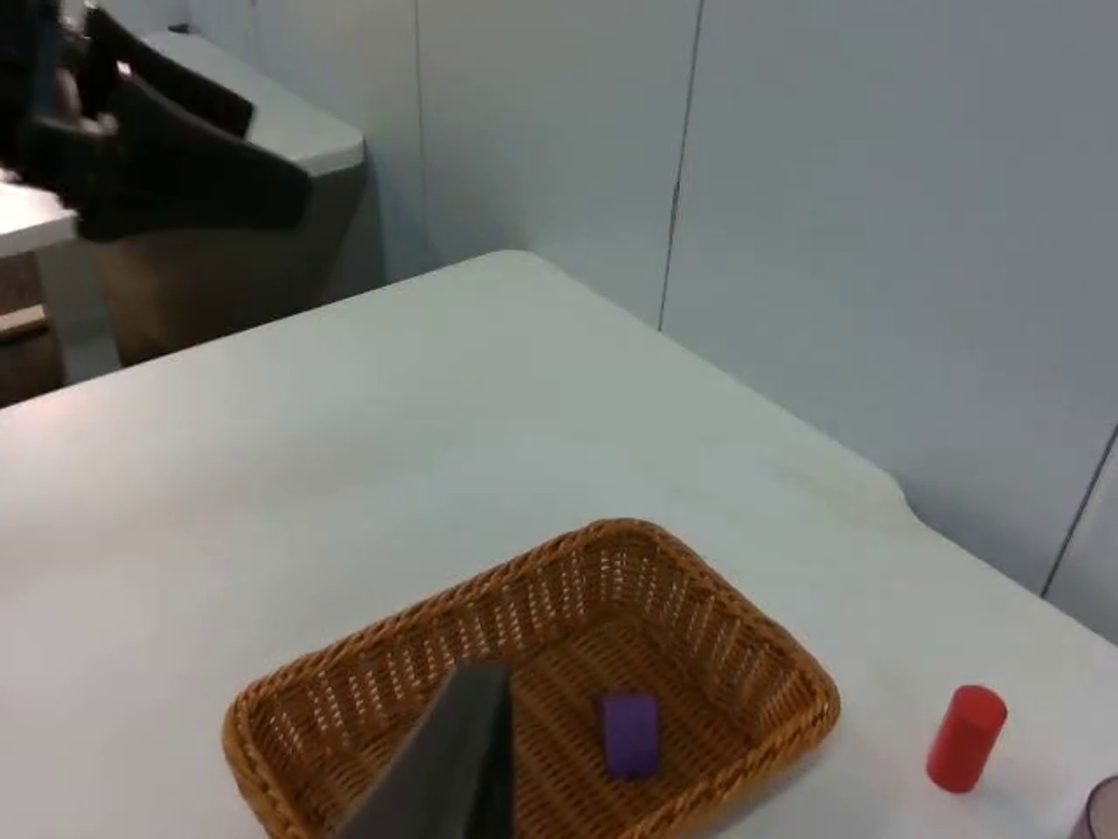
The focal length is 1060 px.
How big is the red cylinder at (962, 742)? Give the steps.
Actual size ≈ 6.5 cm
Opposite edges: (943, 787), (987, 689)
Size in the image = √((987 − 943)² + (787 − 689)²) = 107 px
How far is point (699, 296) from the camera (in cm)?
96.3
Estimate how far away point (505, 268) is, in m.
1.110
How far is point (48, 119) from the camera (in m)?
0.323
